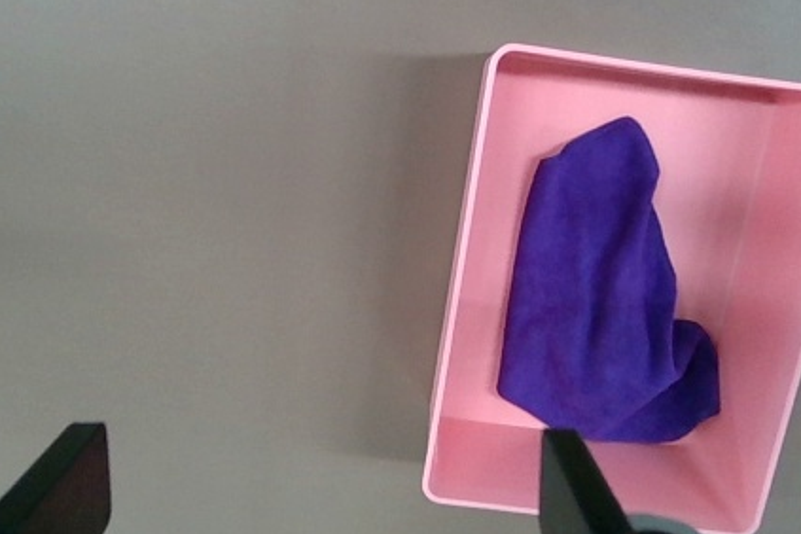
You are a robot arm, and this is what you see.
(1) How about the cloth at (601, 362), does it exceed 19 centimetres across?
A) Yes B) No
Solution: B)
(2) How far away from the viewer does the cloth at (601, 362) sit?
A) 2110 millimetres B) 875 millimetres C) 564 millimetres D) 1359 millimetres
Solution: C)
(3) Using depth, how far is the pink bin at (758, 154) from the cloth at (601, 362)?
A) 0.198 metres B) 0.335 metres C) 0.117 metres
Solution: A)
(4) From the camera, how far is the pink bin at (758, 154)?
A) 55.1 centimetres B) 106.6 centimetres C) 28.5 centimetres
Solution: A)
